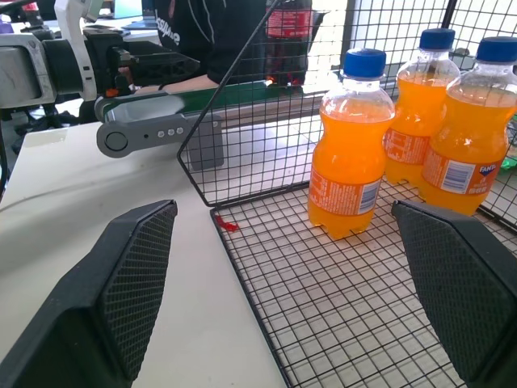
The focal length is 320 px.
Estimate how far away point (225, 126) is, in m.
0.40
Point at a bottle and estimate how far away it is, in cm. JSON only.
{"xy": [356, 111], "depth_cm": 23.9}
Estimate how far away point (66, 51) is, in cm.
28.9
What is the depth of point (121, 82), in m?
0.32
